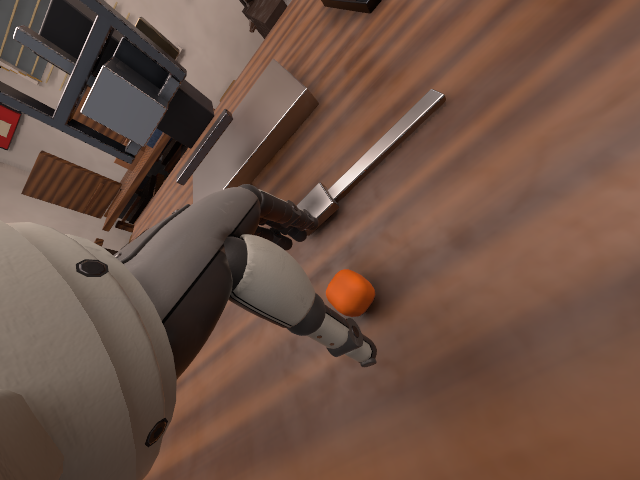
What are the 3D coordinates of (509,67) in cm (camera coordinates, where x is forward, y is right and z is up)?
(17.4, 14.2, 12.9)

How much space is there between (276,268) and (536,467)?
146mm

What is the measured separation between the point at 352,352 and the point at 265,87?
44.6cm

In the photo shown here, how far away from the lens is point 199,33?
8.386ft

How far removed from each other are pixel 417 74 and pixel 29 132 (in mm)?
4289

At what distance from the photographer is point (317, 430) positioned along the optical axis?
6.68 inches

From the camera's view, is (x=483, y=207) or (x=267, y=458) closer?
(x=483, y=207)

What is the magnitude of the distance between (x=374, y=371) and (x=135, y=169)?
2448 millimetres

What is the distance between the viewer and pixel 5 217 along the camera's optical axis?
2402mm

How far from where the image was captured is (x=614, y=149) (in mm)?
123

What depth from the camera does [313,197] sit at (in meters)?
0.240

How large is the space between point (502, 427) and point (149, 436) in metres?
0.152

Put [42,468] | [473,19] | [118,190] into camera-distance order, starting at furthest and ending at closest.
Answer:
[118,190], [473,19], [42,468]

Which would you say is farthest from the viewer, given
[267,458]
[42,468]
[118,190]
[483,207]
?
[118,190]

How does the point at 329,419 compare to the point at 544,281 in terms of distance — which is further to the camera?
the point at 329,419

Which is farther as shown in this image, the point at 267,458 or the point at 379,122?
the point at 379,122

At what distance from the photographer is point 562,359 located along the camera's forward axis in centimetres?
10.9

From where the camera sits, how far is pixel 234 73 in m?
2.907

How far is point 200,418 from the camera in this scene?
254 mm

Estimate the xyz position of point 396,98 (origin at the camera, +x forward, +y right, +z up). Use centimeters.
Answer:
(23.6, 7.8, 14.4)

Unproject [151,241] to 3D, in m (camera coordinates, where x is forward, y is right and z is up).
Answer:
(0.063, -0.046, 0.000)

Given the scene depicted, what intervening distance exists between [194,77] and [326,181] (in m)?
3.519

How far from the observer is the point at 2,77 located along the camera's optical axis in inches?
90.13
